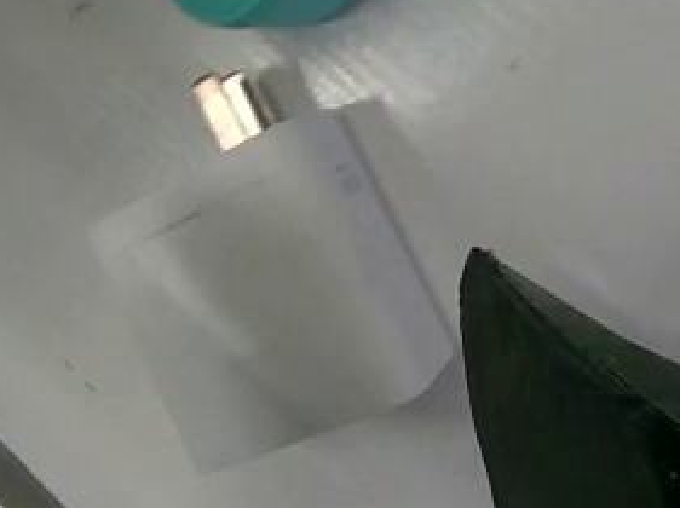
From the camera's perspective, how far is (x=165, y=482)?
0.766 ft

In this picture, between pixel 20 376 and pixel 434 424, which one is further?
pixel 20 376

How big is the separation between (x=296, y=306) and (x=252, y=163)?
0.028 meters

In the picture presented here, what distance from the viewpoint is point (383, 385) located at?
177 millimetres

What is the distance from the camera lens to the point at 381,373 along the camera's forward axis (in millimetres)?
177

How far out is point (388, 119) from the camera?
0.194 meters

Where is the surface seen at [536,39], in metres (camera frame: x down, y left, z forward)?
(-0.041, -0.037, 0.181)

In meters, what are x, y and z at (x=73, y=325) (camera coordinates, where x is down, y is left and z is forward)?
(0.018, 0.066, 0.233)

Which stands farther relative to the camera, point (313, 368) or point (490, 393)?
point (313, 368)

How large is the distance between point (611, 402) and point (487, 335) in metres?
0.043

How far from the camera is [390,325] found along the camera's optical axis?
178 mm

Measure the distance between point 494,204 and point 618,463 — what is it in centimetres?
10.4

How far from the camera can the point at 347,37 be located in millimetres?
193

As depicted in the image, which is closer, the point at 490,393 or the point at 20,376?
the point at 490,393

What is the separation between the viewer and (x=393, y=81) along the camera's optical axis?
19.2cm

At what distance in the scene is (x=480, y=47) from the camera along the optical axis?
18.5 centimetres
